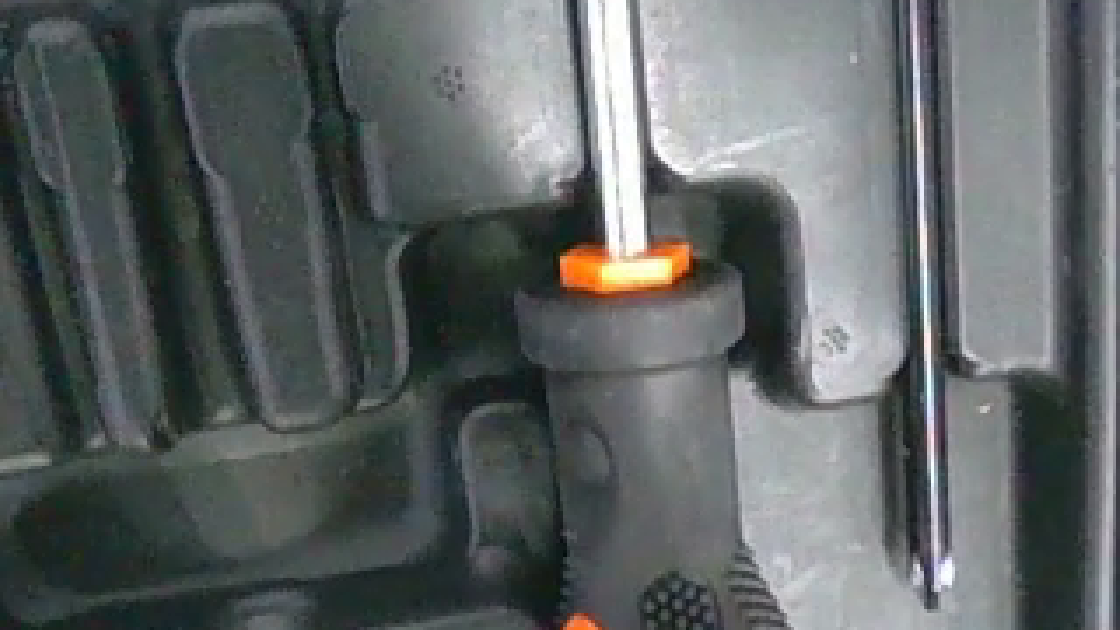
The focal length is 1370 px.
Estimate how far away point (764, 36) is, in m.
0.143
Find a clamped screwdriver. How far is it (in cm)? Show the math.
Position in the image: (673, 614)
Edge pixels: (524, 346), (742, 317)
Size in the image = sqrt((742 - 524)**2 + (346 - 317)**2) = 220 px
Physical size ~ 2.4 cm
Depth = focal length * physical size / size in the image = 1370 * 2.4 / 220 = 14.9 cm
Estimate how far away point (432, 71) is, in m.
0.136
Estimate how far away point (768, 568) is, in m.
0.165
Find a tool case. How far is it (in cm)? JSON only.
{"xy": [127, 89], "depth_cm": 13.1}
